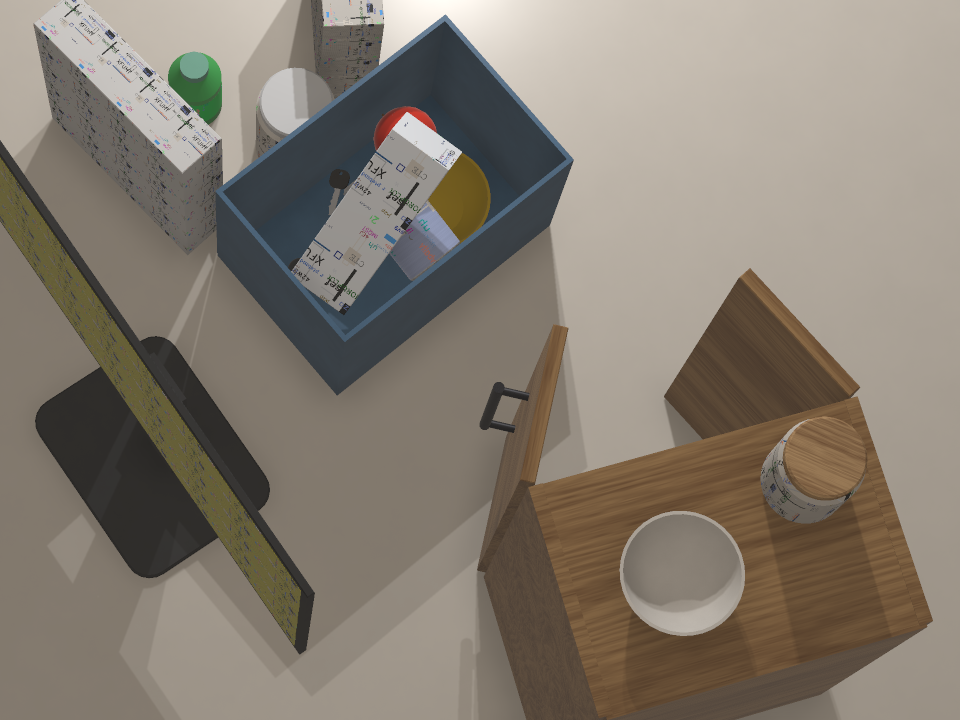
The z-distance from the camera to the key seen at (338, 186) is 280 cm.
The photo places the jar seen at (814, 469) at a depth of 229 cm.
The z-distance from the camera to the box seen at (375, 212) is 270 cm.
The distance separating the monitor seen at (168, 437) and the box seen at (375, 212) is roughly 33 cm.
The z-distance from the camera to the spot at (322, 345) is 273 cm.
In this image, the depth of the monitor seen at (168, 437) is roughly 253 cm.
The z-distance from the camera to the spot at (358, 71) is 284 cm.
